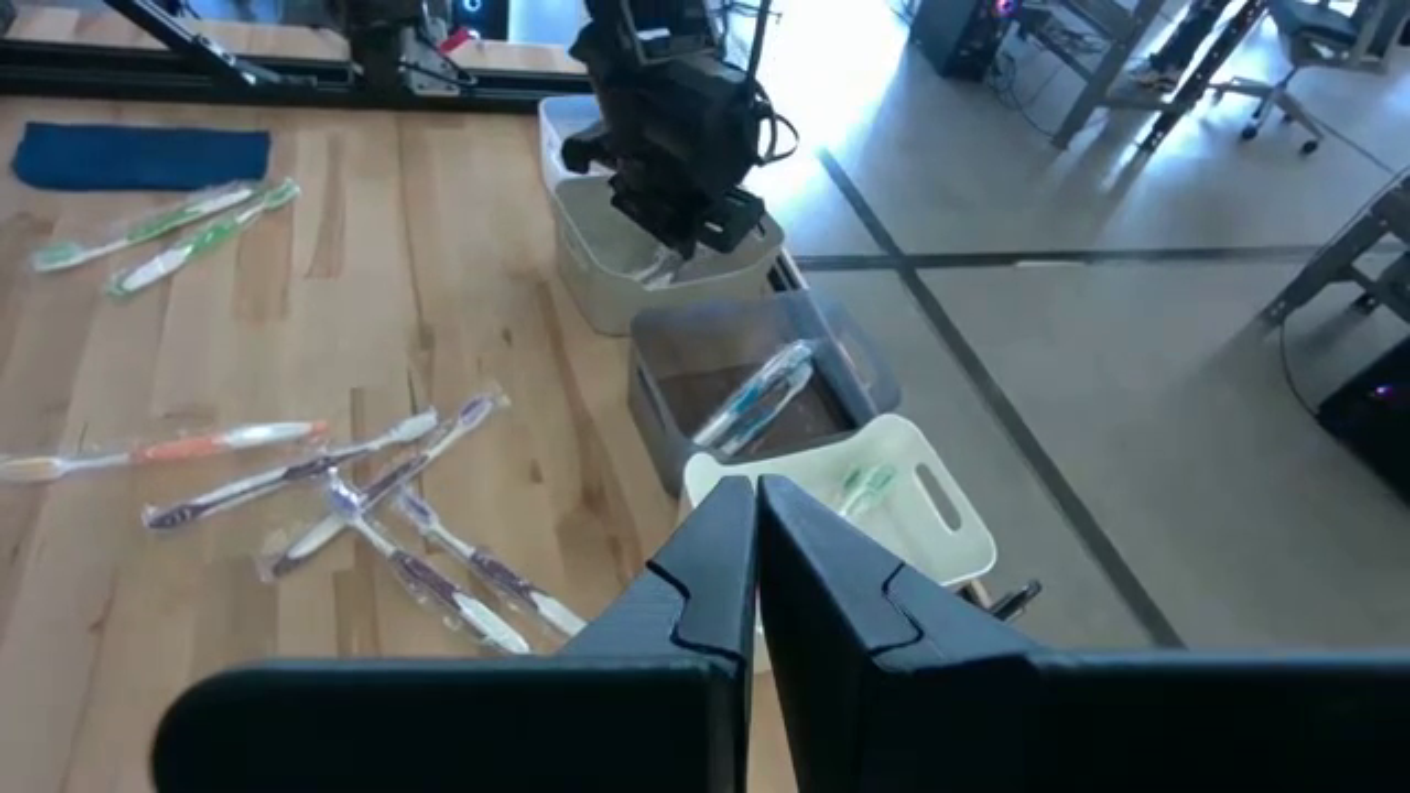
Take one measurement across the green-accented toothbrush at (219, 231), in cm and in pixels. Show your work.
Real size: about 18.6 cm
Endpoints: (109, 292), (298, 188)
Apparent size = sqrt((298 - 109)^2 + (292 - 188)^2) = 216 px
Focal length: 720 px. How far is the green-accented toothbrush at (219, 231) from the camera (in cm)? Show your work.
Distance = focal length * real size / apparent size = 720 * 18.6 / 216 = 62.0 cm
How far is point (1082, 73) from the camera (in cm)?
312.3
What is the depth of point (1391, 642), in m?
1.722
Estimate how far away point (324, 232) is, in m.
0.658
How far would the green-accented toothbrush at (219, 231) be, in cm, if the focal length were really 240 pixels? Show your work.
Distance = focal length * real size / apparent size = 240 * 18.6 / 216 = 20.7 cm
